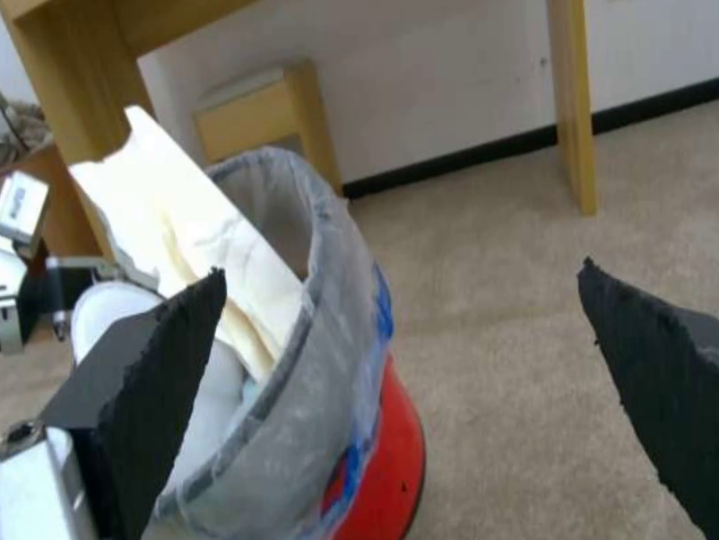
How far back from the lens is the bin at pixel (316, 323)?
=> 24.1 centimeters
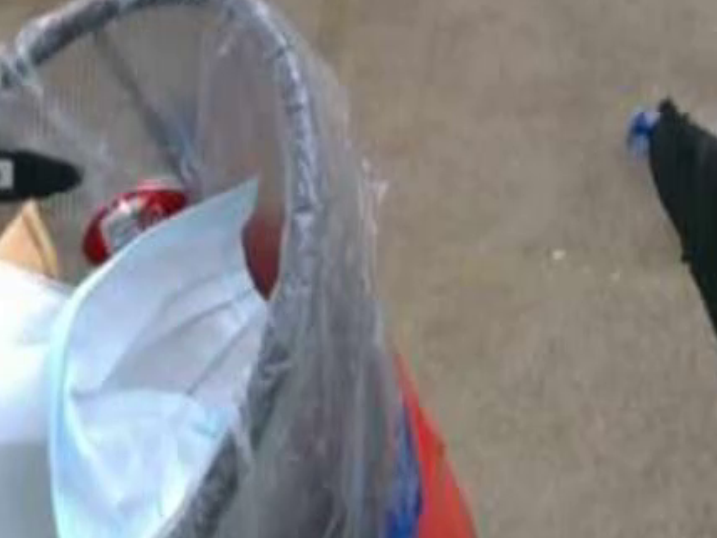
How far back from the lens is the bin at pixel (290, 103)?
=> 26.3 centimeters
